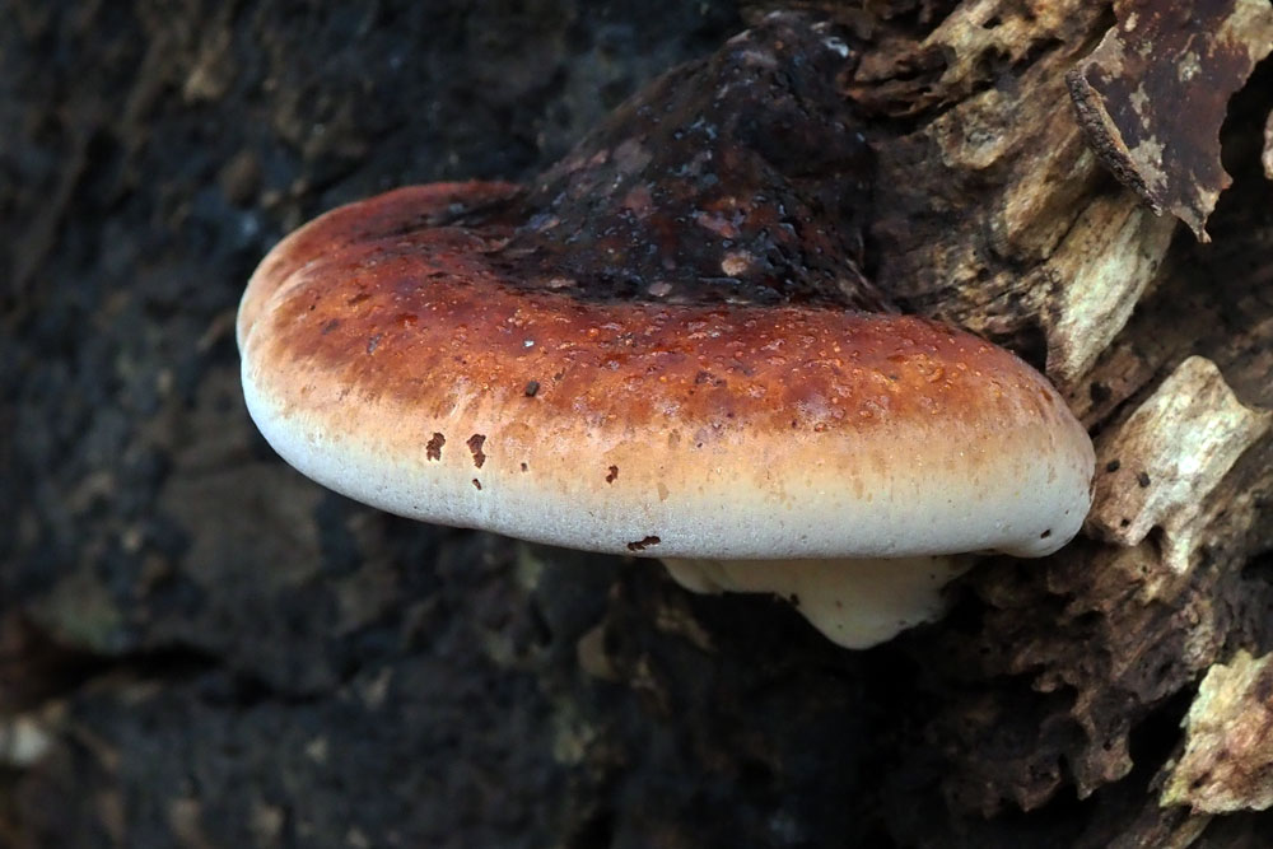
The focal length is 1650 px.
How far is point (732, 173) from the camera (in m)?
0.274
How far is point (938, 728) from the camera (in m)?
0.313
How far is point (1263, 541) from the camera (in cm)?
28.4
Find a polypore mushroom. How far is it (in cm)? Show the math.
Position in the image: (665, 359)
Endpoints: (251, 283), (1091, 448)
Size in pixels = sqrt((1091 - 251)^2 + (448 - 283)^2) = 856 px
Real size: about 12.5 cm
Depth = focal length * real size / size in pixels = 1650 * 12.5 / 856 = 24.1 cm
